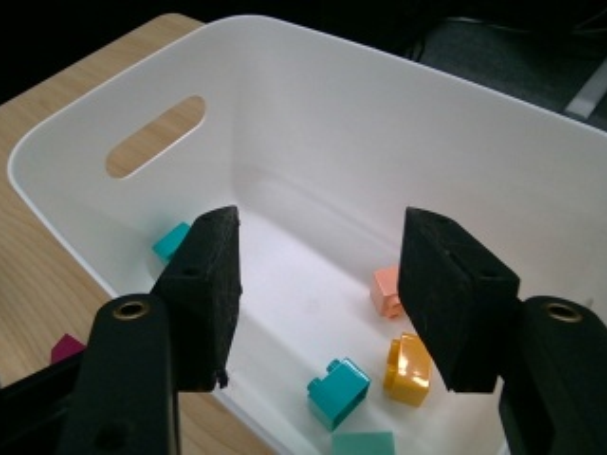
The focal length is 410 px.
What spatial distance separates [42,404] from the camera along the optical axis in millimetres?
61

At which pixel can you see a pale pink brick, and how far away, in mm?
(386, 291), 266 mm

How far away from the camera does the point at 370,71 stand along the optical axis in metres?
0.235

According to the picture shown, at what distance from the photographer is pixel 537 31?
1.399m

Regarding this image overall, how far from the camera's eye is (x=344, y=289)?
0.304 meters

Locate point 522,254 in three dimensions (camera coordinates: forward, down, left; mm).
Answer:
(239, 16, -125)

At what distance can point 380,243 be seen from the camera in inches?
12.50

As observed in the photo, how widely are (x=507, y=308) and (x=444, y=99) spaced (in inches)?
6.67

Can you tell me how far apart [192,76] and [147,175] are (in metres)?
0.073

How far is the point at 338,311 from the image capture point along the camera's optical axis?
29.4 centimetres

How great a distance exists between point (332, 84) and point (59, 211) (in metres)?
0.177

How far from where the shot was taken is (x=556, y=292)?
22.6 cm

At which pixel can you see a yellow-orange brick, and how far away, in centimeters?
(406, 368), 23.0 centimeters

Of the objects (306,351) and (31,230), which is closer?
(306,351)

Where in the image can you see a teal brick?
(338, 391)

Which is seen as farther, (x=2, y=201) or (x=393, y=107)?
(x=2, y=201)

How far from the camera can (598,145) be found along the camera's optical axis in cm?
18.1

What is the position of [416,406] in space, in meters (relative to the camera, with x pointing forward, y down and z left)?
(0.251, 0.108, -0.068)

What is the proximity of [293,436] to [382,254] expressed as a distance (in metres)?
0.141

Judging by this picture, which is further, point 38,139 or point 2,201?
point 2,201
